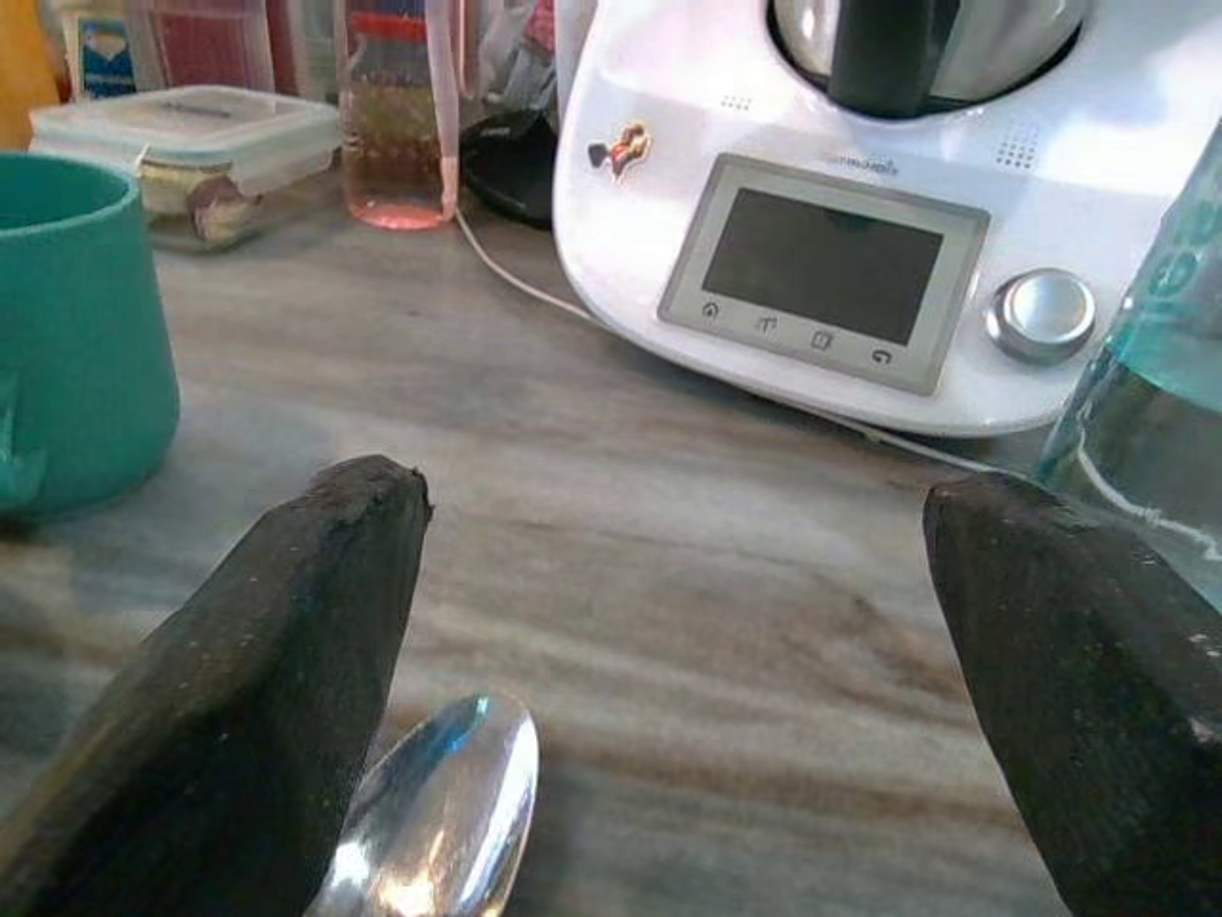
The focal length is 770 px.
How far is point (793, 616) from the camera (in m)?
0.24
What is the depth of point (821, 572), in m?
0.26
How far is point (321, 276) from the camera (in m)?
0.41
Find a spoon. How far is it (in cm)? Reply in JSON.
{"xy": [440, 816], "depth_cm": 15.0}
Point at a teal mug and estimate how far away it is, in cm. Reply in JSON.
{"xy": [86, 363], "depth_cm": 20.5}
